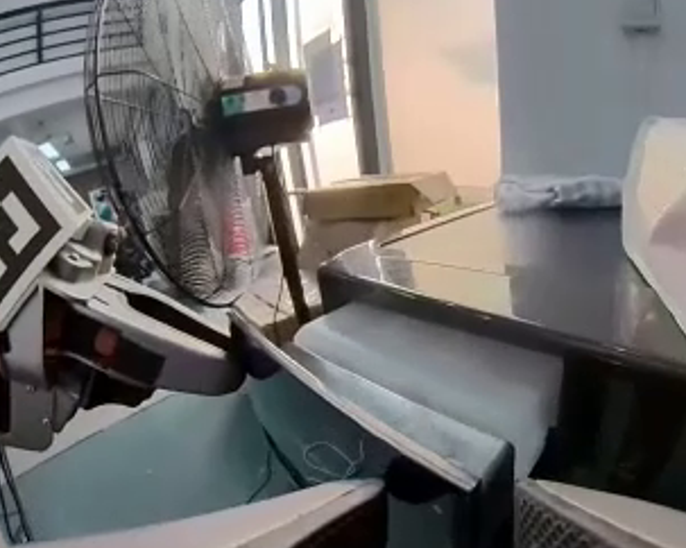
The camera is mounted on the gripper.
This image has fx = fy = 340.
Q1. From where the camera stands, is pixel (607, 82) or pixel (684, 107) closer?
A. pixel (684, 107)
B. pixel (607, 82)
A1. A

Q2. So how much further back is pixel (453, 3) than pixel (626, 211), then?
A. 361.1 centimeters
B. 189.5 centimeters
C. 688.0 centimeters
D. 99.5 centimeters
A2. D

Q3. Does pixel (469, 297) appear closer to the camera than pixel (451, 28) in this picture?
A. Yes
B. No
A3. A

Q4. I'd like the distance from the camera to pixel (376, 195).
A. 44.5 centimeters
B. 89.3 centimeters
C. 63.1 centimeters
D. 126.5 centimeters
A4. D

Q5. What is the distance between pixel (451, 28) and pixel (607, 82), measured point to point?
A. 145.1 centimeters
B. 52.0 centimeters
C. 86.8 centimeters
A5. C

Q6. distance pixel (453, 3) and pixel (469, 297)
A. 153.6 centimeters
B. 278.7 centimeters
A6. A

